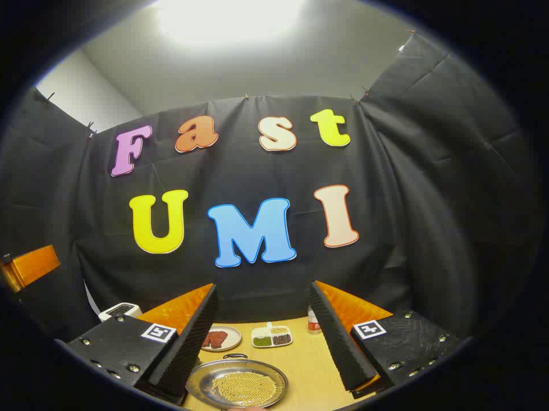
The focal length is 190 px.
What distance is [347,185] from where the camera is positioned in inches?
34.17

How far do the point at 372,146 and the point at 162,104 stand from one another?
7.939 ft

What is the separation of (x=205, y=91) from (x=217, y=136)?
1.51m

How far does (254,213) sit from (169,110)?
884mm

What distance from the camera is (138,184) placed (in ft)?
2.35

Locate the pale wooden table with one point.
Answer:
(314,365)

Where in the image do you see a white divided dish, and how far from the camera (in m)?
[272, 336], 0.549 m

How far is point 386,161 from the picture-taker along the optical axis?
88.5cm

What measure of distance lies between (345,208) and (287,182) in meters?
0.31

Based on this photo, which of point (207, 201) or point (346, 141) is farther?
point (346, 141)

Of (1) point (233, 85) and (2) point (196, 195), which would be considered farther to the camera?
(1) point (233, 85)

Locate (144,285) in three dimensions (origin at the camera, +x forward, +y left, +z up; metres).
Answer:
(0.631, 0.608, -0.431)

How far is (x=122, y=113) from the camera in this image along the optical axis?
5.082 ft

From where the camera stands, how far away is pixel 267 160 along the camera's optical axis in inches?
33.42

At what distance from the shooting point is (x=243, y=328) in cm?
63.7

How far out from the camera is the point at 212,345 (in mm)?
466

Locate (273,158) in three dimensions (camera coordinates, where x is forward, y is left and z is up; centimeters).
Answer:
(85.4, 0.4, 25.4)

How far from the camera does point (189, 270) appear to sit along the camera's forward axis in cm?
69.0

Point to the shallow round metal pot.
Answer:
(237, 383)

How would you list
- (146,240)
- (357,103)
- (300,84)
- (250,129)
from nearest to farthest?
(146,240)
(250,129)
(357,103)
(300,84)
